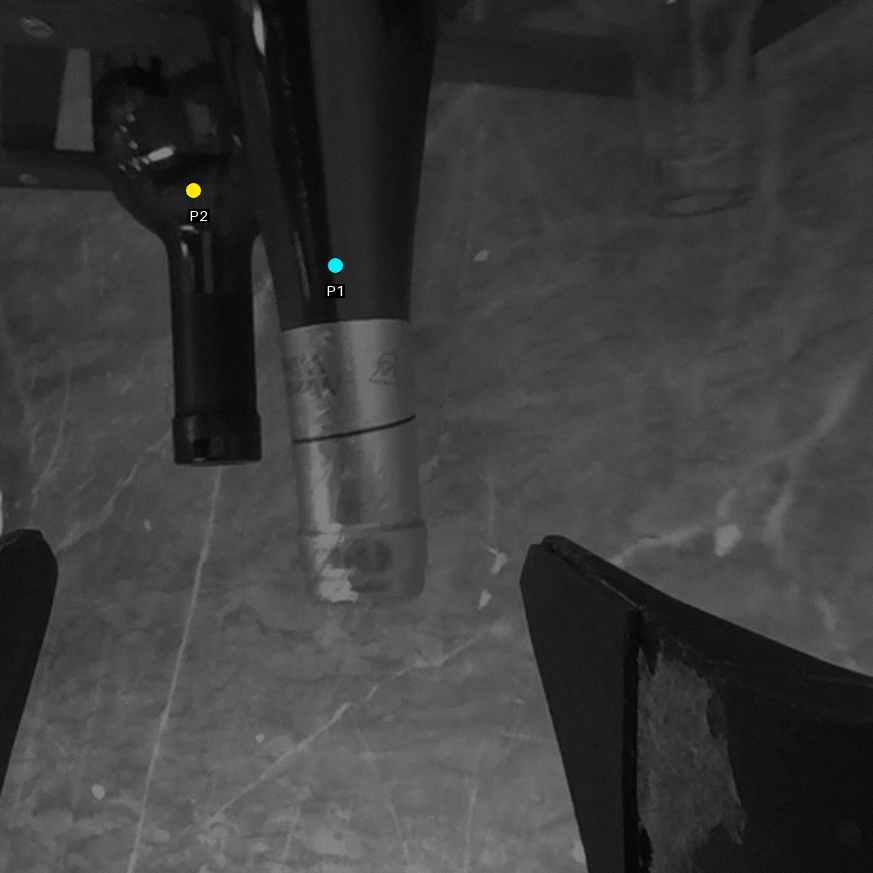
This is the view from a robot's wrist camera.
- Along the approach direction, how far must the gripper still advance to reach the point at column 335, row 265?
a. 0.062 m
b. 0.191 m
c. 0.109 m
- a. 0.062 m
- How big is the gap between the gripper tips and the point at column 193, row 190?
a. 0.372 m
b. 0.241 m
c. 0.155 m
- c. 0.155 m
